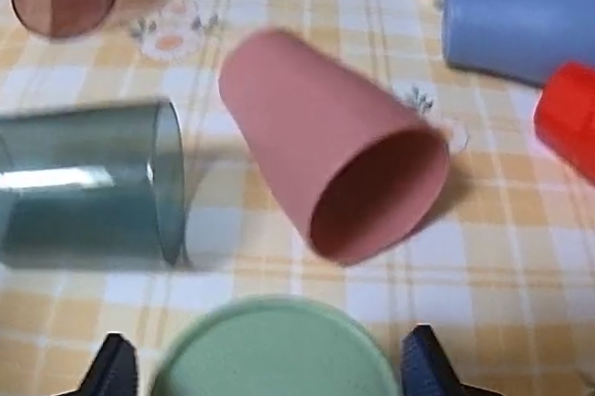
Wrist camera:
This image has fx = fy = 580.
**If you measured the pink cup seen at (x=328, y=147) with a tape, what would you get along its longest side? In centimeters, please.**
About 11.8 centimetres.

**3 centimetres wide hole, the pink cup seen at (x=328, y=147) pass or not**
No.

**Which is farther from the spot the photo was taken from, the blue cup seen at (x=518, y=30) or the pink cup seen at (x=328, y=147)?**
The blue cup.

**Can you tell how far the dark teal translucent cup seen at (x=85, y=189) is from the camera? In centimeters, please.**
About 20.7 centimetres.

